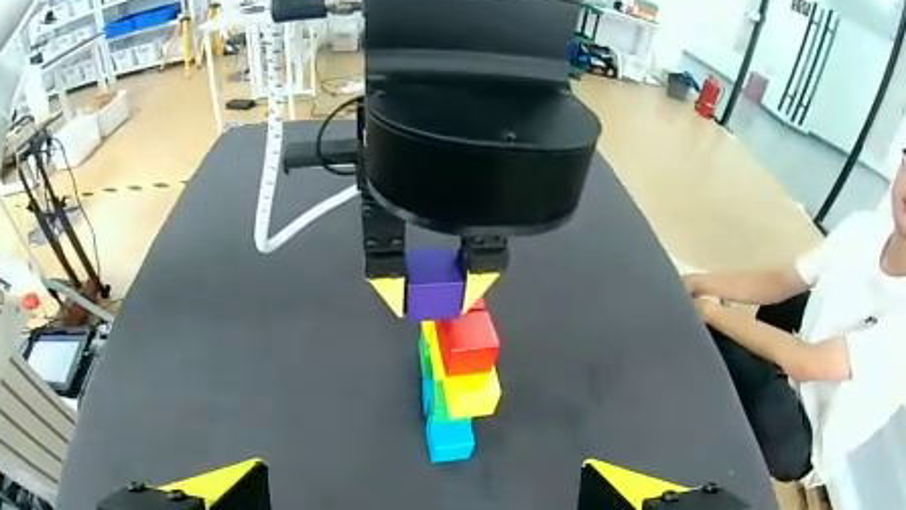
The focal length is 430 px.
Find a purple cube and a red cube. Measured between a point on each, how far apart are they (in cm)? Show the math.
Purple cube: at (433, 265), depth ~ 24.5 cm
Red cube: at (470, 342), depth ~ 25.7 cm
Offset across the image ~ 5.0 cm
Depth offset = 25.7 - 24.5 = 1.2 cm
Straight-line distance = sqrt(offset across the image**2 + depth offset**2) = sqrt(5.0**2 + 1.2**2) = 5.1 cm
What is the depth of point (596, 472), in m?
0.092
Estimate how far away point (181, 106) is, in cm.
239.7
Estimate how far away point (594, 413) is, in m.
0.360
